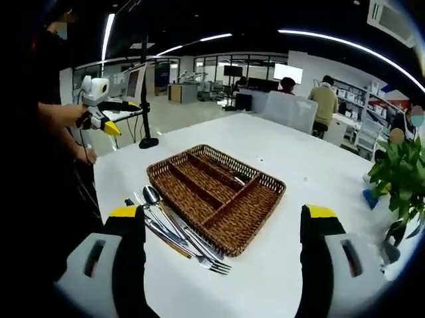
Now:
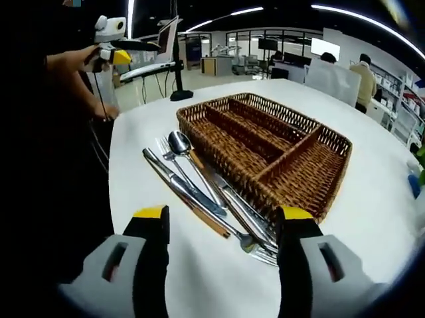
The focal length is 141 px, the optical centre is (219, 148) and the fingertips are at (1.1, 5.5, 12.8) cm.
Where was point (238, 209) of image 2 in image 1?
[194, 241]
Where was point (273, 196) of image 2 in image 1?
[212, 235]
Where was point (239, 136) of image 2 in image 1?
[194, 188]
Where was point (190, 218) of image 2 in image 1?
[165, 248]
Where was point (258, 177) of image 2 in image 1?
[203, 223]
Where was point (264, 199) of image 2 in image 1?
[207, 236]
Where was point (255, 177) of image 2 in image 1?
[201, 223]
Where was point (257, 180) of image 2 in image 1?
[202, 225]
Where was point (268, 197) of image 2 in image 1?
[208, 235]
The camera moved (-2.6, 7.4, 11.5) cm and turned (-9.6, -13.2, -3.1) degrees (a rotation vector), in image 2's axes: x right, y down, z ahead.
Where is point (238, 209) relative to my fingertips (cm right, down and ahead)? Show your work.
Match in image 1: (194, 241)
Lens distortion: too large to triangulate
Estimated depth ≈ 18.4 cm
Right of the camera ≈ 2.6 cm
Down from the camera ≈ 8.6 cm
From the fingertips = (right, down, depth) - fingertips = (2.6, 8.6, 18.4) - (1.1, 5.5, 12.8) = (1.5, 3.1, 5.6) cm
Between the fingers? no
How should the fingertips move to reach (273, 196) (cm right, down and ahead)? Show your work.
Match in image 1: (212, 235)
Lens distortion: too large to triangulate
Estimated depth ≈ 14.1 cm
Right of the camera ≈ 6.0 cm
Down from the camera ≈ 5.3 cm
From the fingertips = (right, down, depth) - fingertips = (6.0, 5.3, 14.1) - (1.1, 5.5, 12.8) = (4.9, -0.2, 1.3) cm
Between the fingers? maybe
